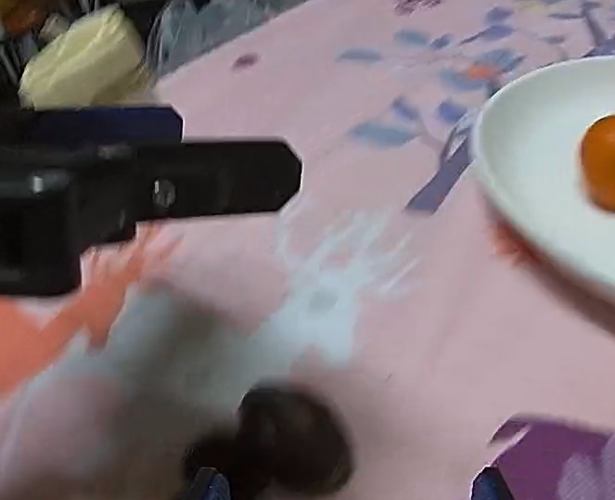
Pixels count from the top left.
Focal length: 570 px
Relative to the camera, the point at (191,173) sits at a depth of 121 millimetres.
The point at (165,268) sits 311 millimetres from the camera.
The estimated depth of the point at (51,467) from the camera is 225 millimetres.
Of the point at (493,429) and the point at (477,352), the one nearer the lens is the point at (493,429).
